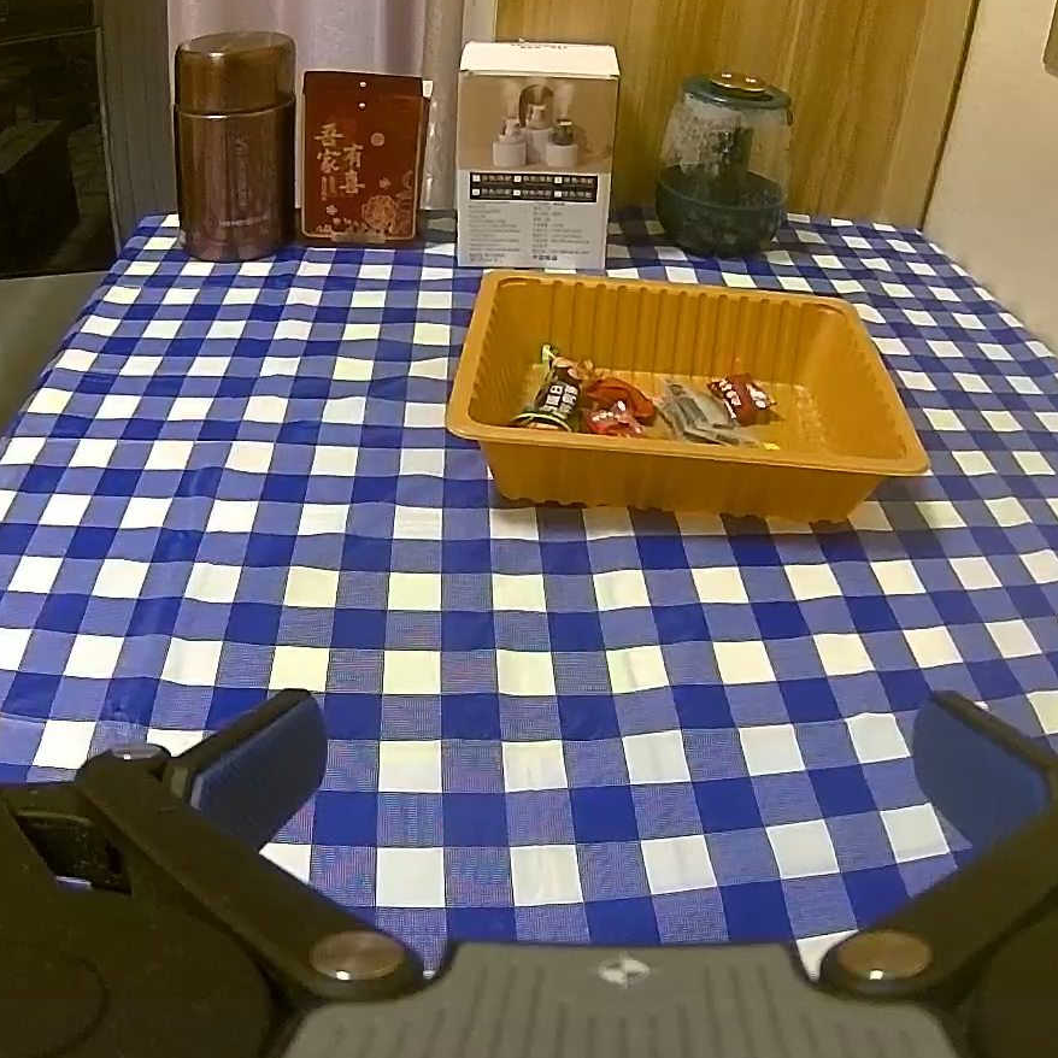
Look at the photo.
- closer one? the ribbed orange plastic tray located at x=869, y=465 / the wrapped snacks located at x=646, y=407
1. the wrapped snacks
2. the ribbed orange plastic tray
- 2
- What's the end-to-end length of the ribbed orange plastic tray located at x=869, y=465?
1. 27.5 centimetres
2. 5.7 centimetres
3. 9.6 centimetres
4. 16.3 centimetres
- 1
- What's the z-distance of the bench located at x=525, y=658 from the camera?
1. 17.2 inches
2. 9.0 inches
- 1
